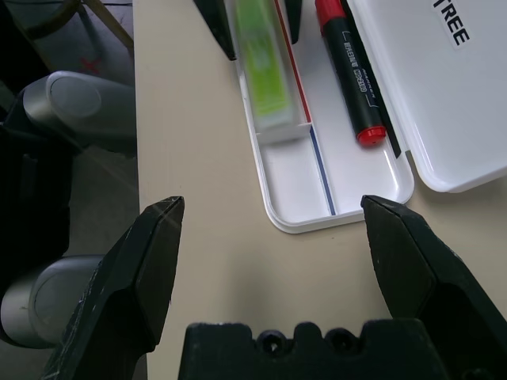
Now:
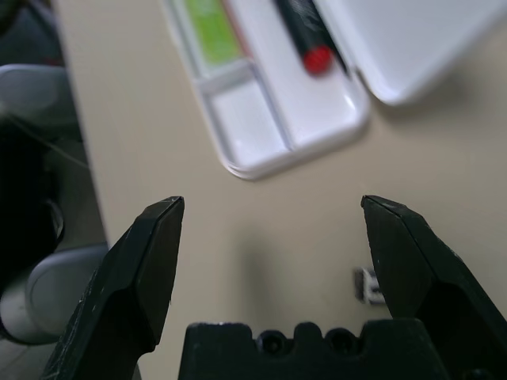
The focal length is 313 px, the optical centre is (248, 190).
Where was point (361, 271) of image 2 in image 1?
hidden
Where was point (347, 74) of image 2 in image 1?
[395, 152]
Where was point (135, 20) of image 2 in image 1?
[205, 63]
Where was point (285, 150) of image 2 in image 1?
[328, 211]
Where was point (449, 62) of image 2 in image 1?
[503, 171]
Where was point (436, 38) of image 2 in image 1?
[493, 146]
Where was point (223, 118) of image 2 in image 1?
[274, 170]
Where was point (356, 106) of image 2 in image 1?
[400, 184]
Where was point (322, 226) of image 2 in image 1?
[353, 292]
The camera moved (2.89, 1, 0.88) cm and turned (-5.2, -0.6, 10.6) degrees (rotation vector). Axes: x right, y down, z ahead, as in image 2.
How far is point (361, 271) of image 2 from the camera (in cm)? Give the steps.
In image 1: hidden, so can't triangulate
Depth by eye ≈ 16.0 cm
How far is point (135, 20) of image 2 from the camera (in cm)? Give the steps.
In image 1: (205, 63)
Lens distortion: small
Without the rotation = (205, 63) rotated by (5.2, 0.6, -10.6) degrees = (180, 39)
Shift in x = 180 − 135 = 45 px
Pixels from centre = 180 − 248 = -68 px
Depth = (focal length × move right − pixels from centre × move ahead) / shift = (313 × 2.89 − (-68) × 0.88) / 45 = (904.57 − (-59.84)) / 45 = 964.41 / 45 = 21.4 cm
